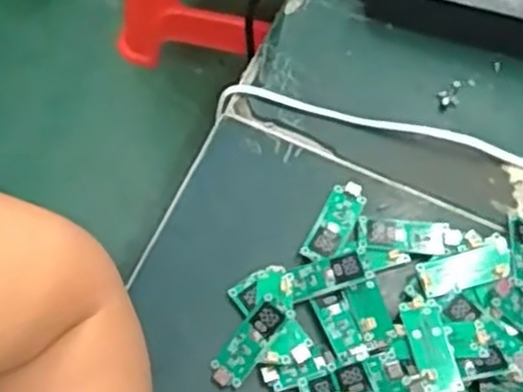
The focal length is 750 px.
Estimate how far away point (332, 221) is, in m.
0.41
